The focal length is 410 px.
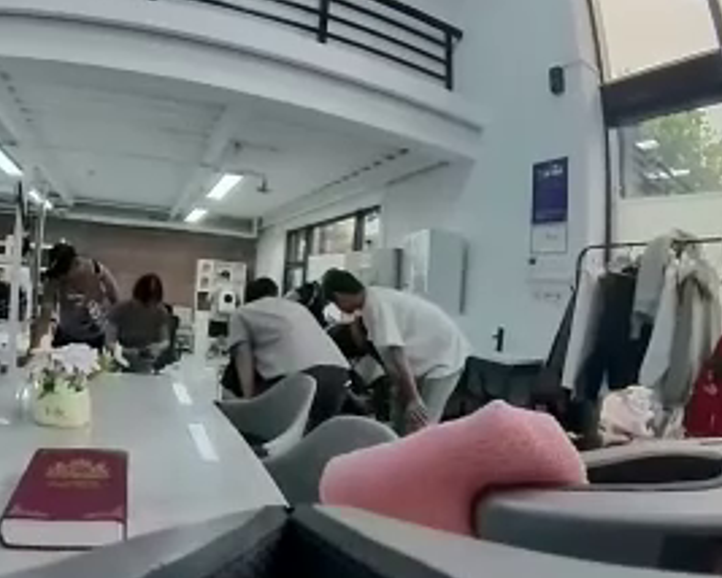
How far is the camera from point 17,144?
312.8 cm

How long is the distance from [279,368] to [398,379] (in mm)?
734

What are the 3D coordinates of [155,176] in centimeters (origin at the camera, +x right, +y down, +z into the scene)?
(-246.0, -141.2, 448.9)

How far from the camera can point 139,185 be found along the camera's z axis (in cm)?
460.2

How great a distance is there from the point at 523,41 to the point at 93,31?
10.429 ft

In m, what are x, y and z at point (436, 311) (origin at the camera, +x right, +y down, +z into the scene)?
(0.407, 0.121, 2.215)

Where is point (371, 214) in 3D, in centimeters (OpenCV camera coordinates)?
(13.7, -87.9, 484.7)

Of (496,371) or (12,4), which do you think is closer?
(12,4)

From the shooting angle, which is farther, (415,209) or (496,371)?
(415,209)

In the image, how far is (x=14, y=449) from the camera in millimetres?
556

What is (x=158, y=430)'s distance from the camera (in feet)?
2.67

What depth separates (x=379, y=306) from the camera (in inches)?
81.86

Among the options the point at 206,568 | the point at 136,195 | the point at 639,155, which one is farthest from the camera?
the point at 136,195

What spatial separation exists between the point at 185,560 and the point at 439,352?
7.030ft

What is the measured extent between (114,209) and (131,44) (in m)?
3.21

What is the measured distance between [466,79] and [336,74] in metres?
1.52

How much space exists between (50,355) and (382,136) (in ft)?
9.63

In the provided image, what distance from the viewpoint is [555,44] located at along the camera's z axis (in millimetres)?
2839

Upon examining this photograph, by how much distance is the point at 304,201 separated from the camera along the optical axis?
537.4 centimetres

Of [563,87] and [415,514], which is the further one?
[563,87]

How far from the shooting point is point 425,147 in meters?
3.38

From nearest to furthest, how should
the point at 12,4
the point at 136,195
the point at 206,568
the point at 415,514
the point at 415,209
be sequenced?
the point at 206,568 < the point at 415,514 < the point at 12,4 < the point at 415,209 < the point at 136,195

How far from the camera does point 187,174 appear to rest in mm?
4524
